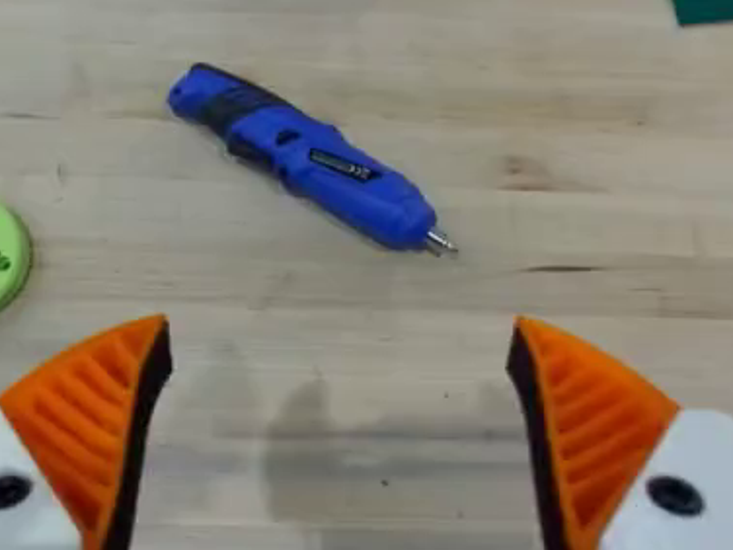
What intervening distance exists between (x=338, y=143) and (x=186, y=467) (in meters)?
0.242

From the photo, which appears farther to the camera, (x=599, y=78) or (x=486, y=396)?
(x=599, y=78)

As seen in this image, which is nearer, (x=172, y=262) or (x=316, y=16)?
(x=172, y=262)

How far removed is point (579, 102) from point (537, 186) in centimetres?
7.8

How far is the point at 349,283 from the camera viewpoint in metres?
0.510

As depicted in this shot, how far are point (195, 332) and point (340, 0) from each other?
28.1cm

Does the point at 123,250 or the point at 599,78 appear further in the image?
the point at 599,78

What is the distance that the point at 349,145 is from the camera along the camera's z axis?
493 mm

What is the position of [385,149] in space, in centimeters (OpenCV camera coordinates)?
(1.3, -9.4, 53.5)

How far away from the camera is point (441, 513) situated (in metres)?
0.479

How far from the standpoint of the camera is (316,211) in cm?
52.0

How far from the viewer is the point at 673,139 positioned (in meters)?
0.559

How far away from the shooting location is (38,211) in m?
0.501

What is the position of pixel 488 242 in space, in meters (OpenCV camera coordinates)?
(0.088, -0.023, 0.526)

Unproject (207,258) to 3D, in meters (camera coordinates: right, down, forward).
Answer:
(-0.114, -0.012, 0.504)

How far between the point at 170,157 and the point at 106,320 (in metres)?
0.129

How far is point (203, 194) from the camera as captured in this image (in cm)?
51.5

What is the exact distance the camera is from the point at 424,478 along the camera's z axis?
483mm

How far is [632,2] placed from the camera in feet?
1.910

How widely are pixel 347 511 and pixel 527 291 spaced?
199 millimetres

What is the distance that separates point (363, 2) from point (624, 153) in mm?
231
